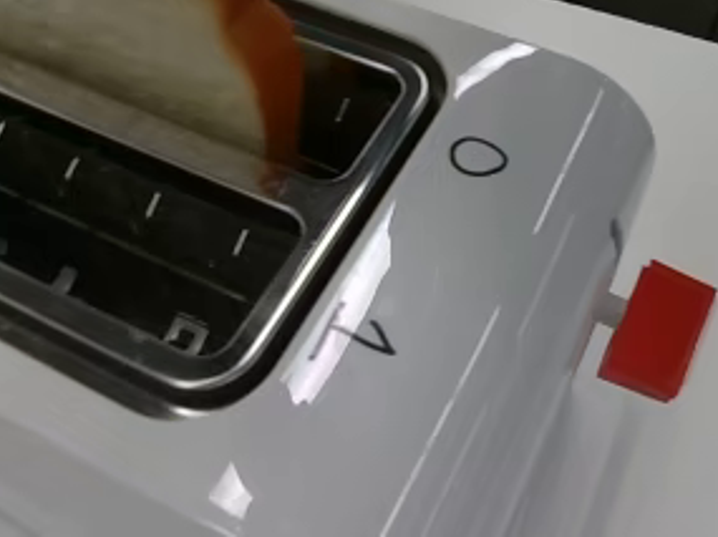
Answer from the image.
Please tell me how long the red lever is. I need it in inches.
=> 1.3
How far from the camera would you say the red lever is? I need it in inches.
=> 7.6
